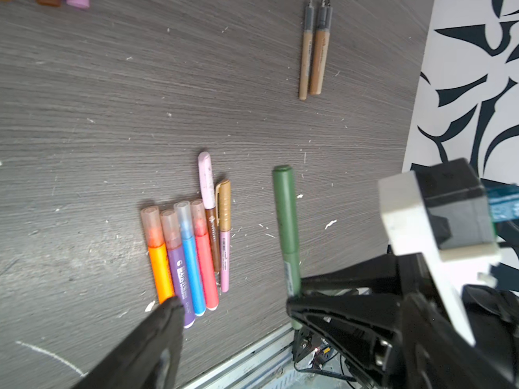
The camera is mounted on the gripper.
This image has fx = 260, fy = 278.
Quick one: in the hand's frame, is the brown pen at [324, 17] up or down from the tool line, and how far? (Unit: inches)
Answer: up: 3.6 in
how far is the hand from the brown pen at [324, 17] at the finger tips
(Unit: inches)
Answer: approx. 14.2 in
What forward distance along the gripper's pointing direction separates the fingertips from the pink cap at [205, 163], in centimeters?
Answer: approx. 18.8 cm
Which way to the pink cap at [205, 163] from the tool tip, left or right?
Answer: left
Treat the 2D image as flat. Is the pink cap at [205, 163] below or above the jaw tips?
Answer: above
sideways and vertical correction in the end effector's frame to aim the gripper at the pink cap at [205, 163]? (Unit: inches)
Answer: left: 3.4 in, then down: 1.5 in
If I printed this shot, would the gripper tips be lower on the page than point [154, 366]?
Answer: no
